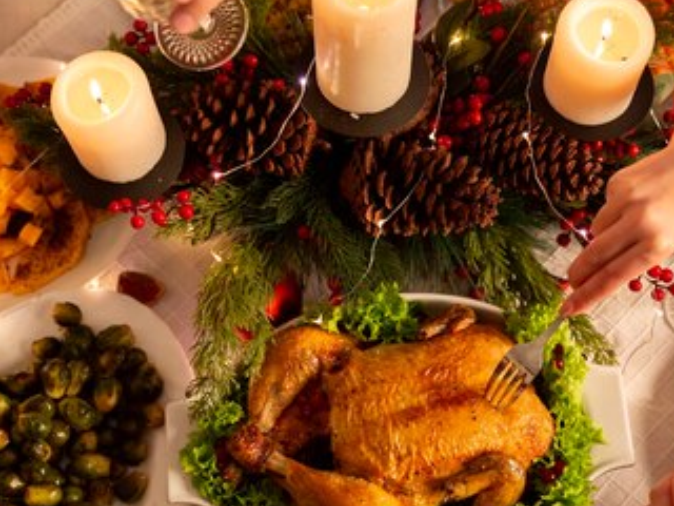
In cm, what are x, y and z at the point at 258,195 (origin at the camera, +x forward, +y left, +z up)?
(117, 9, 7)

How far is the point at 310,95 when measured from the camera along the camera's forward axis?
1.03 m

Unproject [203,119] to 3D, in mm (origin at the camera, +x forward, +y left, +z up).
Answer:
(1114, 150, 150)

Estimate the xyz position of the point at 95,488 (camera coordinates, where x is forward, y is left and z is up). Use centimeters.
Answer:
(118, 28, -28)

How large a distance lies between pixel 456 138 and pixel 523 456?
0.37 meters

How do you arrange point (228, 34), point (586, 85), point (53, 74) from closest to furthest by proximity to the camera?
1. point (586, 85)
2. point (228, 34)
3. point (53, 74)

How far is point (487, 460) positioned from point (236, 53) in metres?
0.54

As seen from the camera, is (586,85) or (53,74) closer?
(586,85)

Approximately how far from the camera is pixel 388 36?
893 mm

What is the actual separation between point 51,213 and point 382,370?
18.9 inches

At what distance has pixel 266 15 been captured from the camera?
123 cm

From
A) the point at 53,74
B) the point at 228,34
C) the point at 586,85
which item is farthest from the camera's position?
the point at 53,74

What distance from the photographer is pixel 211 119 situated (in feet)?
3.67

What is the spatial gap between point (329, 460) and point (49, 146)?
1.63 ft

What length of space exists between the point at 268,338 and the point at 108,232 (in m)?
0.29

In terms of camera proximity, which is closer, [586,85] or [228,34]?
[586,85]

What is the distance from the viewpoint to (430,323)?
114cm

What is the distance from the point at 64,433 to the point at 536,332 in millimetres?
567

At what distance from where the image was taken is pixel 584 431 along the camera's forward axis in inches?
44.3

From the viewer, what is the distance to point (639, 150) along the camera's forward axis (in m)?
1.16

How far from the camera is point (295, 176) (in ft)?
3.77

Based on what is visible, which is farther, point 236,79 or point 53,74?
point 53,74

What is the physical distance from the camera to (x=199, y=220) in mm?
1159
